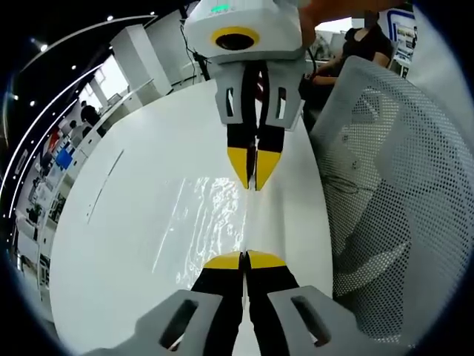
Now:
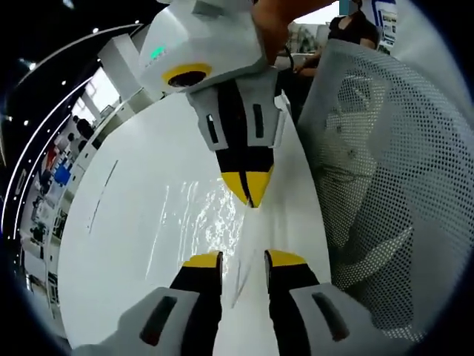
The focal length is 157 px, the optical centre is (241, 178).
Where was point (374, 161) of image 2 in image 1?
[379, 177]
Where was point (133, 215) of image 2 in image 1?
[139, 206]
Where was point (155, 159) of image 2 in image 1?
[165, 151]
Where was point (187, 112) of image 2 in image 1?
[199, 108]
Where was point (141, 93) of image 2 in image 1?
[150, 85]
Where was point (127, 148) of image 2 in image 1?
[134, 138]
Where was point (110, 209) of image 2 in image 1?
[114, 198]
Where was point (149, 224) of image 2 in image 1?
[155, 216]
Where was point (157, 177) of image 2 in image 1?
[166, 170]
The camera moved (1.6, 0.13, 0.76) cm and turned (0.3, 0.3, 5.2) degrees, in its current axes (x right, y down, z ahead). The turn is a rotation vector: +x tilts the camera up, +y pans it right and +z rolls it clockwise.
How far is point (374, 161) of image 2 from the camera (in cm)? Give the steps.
Same point in image 1: (379, 177)
Lens distortion: too large to triangulate
Estimated depth ≈ 11.9 cm
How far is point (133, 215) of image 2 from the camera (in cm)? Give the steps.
Same point in image 1: (139, 206)
Lens distortion: too large to triangulate
Estimated depth ≈ 25.7 cm
